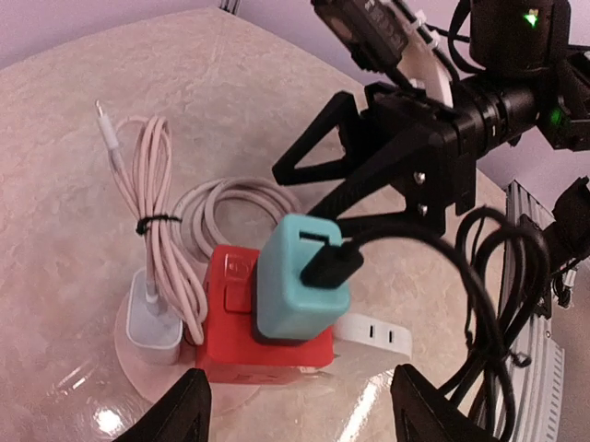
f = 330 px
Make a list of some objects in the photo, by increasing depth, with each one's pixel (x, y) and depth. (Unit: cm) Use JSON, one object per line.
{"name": "coiled white cable", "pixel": [171, 276], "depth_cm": 11.6}
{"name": "white power adapter", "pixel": [155, 331], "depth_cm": 13.7}
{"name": "white power adapter", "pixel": [365, 346], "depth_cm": 15.9}
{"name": "white bundled cable", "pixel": [197, 206], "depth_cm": 27.0}

